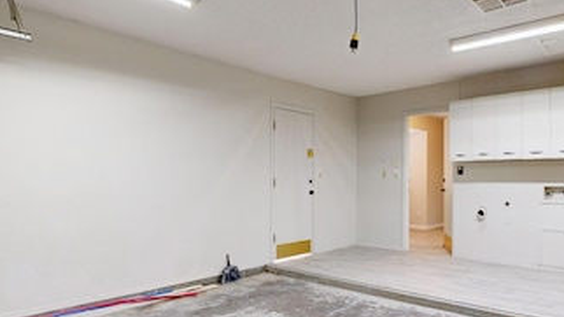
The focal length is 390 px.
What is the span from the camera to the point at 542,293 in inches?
143

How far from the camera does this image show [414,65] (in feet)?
17.3

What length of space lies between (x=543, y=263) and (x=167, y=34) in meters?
5.32

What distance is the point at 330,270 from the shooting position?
194 inches

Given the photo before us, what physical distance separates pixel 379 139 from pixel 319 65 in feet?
6.95

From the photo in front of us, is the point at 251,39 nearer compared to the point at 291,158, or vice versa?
the point at 251,39

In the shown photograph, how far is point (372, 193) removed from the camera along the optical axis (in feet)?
22.5

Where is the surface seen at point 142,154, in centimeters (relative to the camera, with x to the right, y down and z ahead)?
(-147, 1, 450)

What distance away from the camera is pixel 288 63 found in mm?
5319

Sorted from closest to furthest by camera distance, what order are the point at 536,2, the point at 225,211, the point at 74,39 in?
the point at 536,2, the point at 74,39, the point at 225,211

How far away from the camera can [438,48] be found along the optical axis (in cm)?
459

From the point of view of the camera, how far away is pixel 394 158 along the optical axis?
6622mm

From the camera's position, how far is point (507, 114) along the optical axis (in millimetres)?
5213

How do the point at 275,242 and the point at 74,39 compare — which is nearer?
the point at 74,39

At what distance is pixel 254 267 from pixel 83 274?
2124 mm

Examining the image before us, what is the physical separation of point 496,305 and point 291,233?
3.18m

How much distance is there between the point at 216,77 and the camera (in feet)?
17.2

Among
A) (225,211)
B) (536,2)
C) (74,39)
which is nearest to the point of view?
(536,2)

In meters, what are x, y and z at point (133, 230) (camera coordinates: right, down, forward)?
(-1.56, 0.81, 4.35)

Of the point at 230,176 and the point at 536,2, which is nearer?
the point at 536,2

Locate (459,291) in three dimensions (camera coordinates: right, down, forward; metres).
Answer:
(1.86, 1.39, 3.77)

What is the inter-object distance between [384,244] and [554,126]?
310 cm

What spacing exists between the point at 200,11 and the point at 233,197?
227 centimetres
